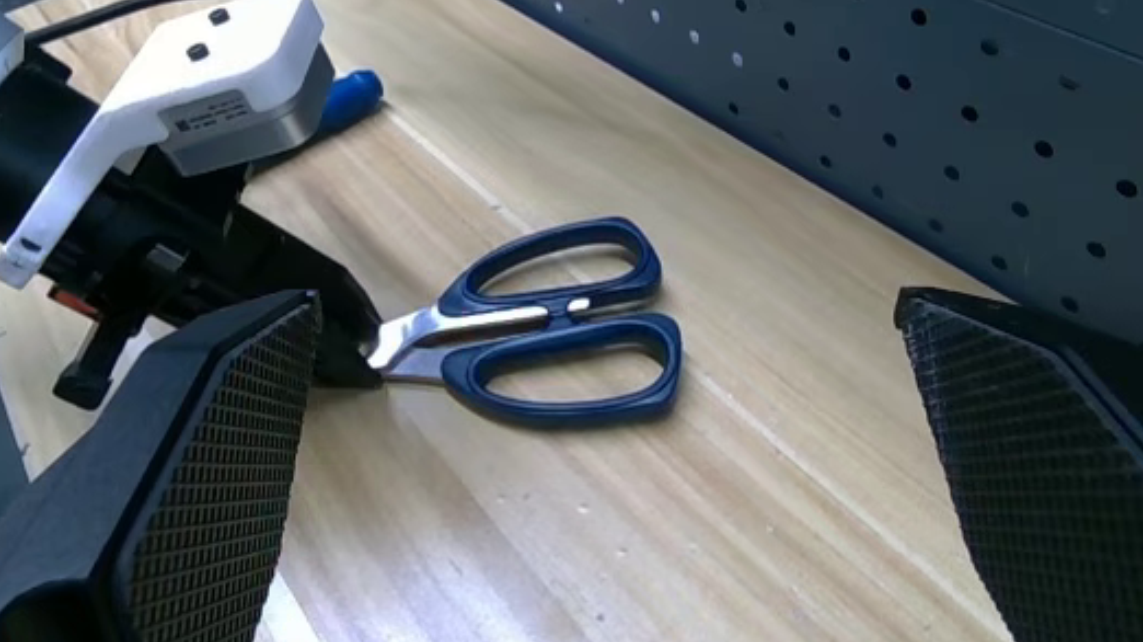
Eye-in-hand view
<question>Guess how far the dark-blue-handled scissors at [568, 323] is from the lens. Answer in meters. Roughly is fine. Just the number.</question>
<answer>0.30</answer>
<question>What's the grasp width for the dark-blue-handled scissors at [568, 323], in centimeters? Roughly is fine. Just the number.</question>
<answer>10</answer>
